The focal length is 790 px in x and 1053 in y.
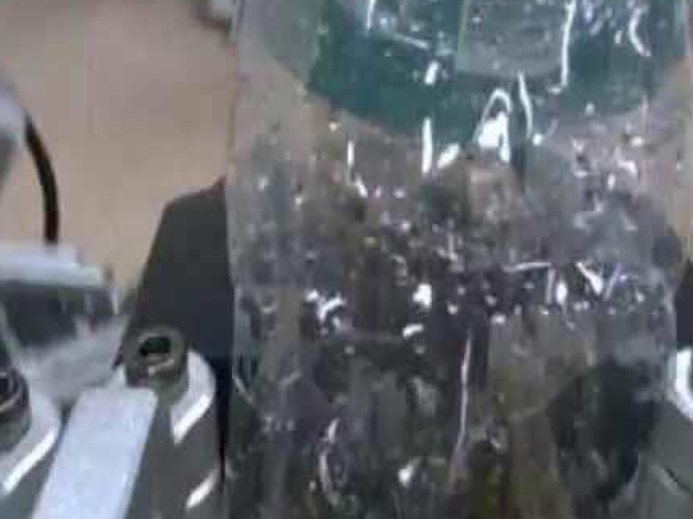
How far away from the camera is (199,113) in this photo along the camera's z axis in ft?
5.027

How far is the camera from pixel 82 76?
5.721 feet

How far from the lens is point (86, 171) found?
1408 mm

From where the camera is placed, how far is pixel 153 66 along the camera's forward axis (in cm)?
172.4

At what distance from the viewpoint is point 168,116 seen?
1.535 m

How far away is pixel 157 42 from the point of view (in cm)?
183.7
